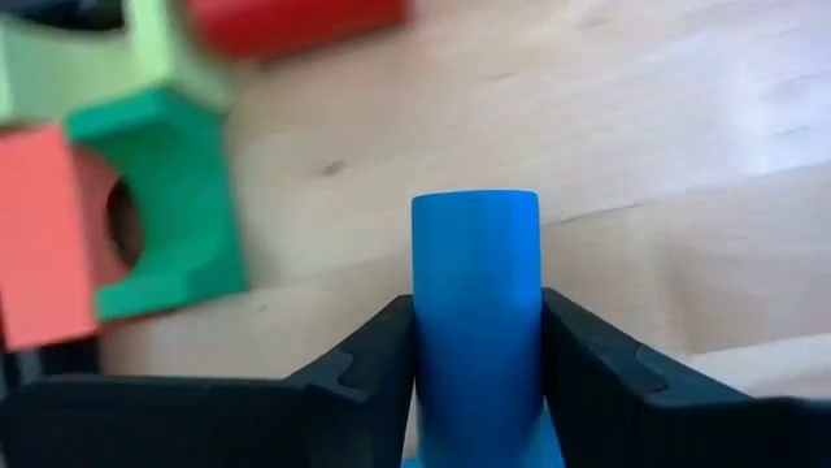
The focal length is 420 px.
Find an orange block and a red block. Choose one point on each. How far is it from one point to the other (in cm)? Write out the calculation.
Orange block: pixel (59, 260), depth ≈ 12.3 cm
Red block: pixel (247, 27), depth ≈ 12.3 cm
Offset across the image ≈ 8.8 cm
Depth offset = 12.3 − 12.3 = 0.0 cm
Straight-line distance = √(offset across the image² + depth offset²) = √(8.8² + 0.0²) = 8.8 cm
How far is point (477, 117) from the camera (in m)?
0.136
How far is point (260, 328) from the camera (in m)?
0.147
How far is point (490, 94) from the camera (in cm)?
13.6
